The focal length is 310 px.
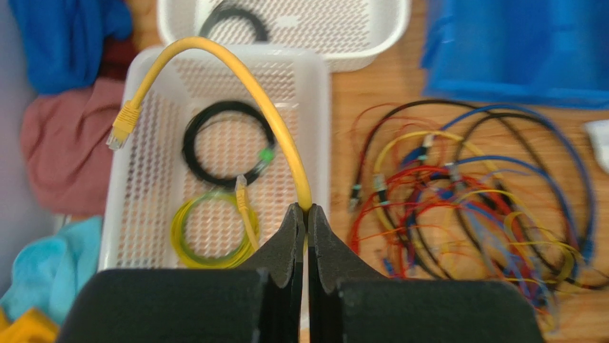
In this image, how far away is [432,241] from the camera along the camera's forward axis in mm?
454

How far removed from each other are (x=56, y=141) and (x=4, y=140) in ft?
0.20

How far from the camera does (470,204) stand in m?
0.46

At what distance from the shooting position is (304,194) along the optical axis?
0.14m

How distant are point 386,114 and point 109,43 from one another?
1.503 feet

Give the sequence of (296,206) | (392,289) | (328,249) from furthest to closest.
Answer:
(296,206) → (328,249) → (392,289)

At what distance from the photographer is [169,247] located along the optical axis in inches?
17.71

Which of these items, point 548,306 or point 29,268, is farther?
point 548,306

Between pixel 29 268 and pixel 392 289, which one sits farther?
pixel 29 268

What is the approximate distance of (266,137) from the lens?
481mm

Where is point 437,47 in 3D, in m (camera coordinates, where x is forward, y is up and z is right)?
(0.430, 0.177, 0.180)

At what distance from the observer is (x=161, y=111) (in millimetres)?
451

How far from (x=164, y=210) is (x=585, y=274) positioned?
0.62 m

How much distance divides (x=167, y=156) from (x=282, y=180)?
0.578 feet

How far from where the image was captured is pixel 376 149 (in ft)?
1.59

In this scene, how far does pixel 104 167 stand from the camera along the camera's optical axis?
44.2 cm

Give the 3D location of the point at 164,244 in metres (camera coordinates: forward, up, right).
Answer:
(0.448, -0.102, -0.210)
